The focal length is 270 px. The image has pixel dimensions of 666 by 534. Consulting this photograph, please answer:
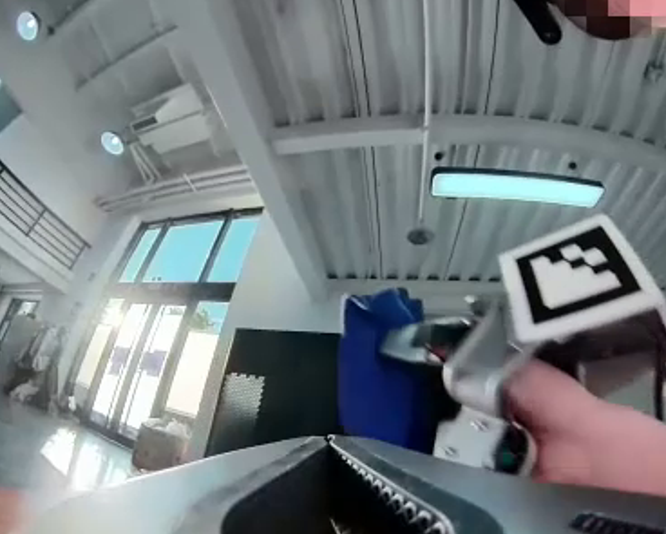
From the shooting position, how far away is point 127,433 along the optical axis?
9.837ft

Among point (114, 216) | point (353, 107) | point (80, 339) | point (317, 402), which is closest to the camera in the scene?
point (317, 402)

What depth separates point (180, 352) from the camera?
12.081ft

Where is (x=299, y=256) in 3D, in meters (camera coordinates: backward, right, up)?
(-2.710, -0.331, 0.112)

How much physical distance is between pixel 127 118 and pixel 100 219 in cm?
251.1

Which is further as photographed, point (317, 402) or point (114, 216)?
point (114, 216)

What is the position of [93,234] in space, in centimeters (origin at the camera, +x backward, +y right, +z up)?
(-534.2, -569.2, 95.6)

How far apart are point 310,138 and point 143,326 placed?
171.77 inches

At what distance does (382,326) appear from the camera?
0.23 metres

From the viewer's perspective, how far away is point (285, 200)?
2.12 metres

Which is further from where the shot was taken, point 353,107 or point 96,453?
point 96,453

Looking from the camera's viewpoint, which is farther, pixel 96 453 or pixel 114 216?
pixel 114 216

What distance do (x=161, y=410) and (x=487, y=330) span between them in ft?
14.35

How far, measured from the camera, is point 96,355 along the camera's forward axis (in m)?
3.99

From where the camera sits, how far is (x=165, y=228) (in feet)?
18.66

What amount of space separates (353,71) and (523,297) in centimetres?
185.1

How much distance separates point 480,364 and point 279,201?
7.041 feet

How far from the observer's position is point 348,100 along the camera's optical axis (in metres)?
1.69

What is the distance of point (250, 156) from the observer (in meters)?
1.81

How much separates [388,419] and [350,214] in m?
2.42

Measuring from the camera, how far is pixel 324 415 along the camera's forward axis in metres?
0.30

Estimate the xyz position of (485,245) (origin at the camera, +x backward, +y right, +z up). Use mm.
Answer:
(-2577, 1530, 248)

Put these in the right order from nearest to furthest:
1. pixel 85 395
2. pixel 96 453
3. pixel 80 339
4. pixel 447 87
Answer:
pixel 447 87, pixel 96 453, pixel 85 395, pixel 80 339
